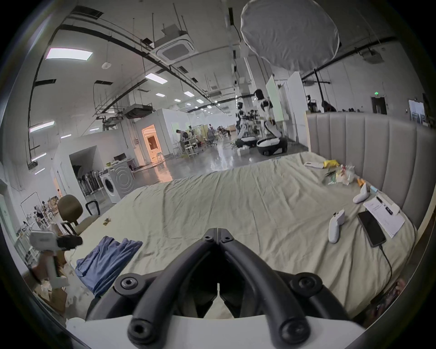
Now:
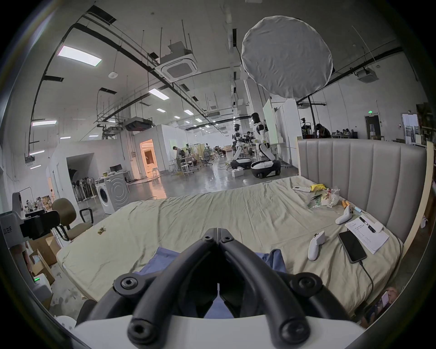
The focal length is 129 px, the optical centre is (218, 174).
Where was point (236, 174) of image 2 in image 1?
[242, 153]
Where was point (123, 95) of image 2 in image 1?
[120, 84]
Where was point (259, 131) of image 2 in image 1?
[264, 108]
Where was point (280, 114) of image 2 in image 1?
[284, 91]
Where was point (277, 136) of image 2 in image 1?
[282, 113]
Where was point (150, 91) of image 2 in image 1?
[147, 76]
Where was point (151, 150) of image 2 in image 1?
[154, 135]
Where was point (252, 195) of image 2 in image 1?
[261, 172]
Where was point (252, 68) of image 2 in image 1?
[253, 41]
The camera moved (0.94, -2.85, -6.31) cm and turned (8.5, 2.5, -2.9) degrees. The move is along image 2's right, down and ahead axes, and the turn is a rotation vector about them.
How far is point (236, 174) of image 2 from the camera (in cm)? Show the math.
In image 1: (242, 153)
Lens distortion: small
Corrected for the turn = (242, 153) rotated by (-8.5, -2.5, 2.9) degrees = (236, 173)
Shift in y = 173 - 174 = -1 px, too small to triangulate
Depth ≈ 362.0 cm
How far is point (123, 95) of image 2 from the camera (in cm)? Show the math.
In image 1: (120, 84)
Lens distortion: too large to triangulate
Depth ≈ 484.9 cm
